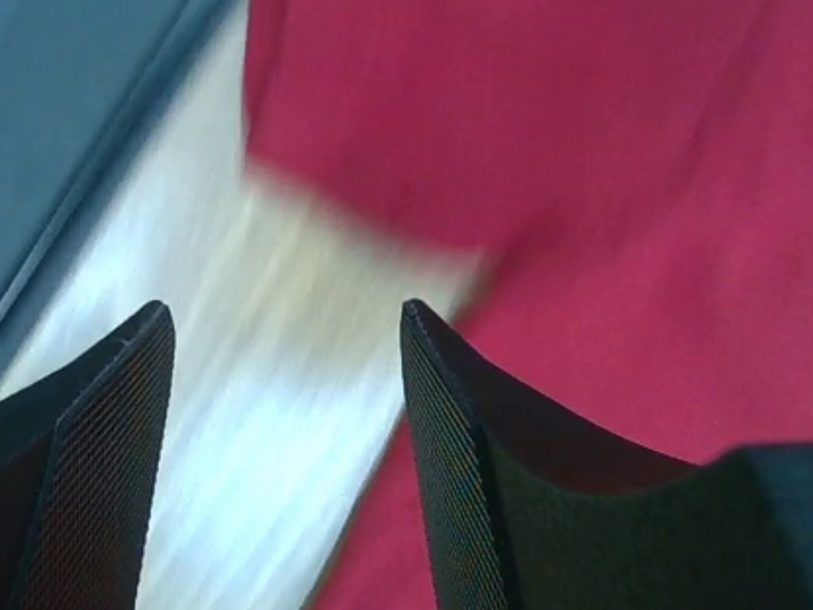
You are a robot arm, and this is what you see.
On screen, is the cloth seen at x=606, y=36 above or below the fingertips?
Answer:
above
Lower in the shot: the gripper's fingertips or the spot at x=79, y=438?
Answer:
the spot at x=79, y=438
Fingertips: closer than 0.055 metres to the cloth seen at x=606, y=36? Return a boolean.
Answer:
false
